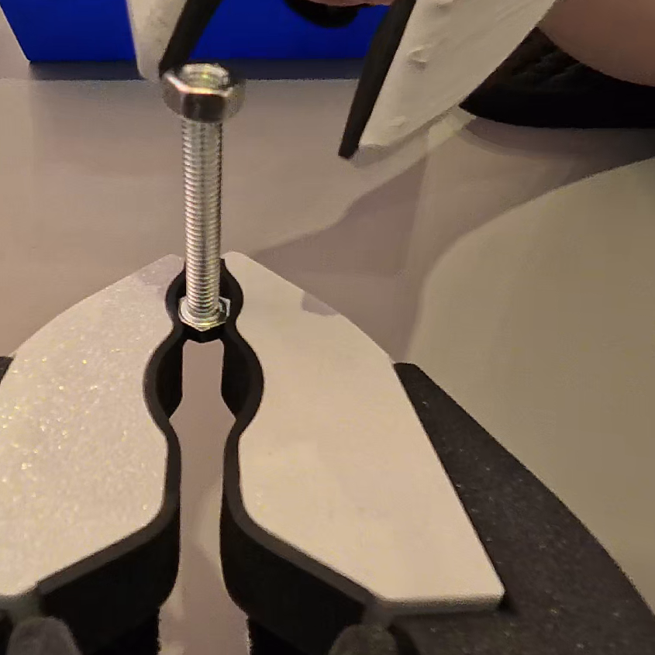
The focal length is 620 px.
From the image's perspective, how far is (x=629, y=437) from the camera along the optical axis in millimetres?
295

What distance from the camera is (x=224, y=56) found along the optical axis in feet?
1.376

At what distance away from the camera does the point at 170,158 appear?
370 mm

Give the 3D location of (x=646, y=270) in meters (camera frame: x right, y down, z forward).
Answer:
(0.152, -0.030, 0.344)

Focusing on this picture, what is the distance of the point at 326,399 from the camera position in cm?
9.1

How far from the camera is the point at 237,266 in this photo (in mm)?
121

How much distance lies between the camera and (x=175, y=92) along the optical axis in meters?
0.080

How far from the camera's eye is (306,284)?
32.6 centimetres

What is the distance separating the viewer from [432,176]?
0.373 meters

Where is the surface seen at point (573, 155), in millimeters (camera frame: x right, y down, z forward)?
(135, -101, 388)

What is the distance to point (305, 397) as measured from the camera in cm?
9.1

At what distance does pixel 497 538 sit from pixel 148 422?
44 mm

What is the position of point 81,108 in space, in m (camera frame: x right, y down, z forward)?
(-0.167, -0.149, 0.391)
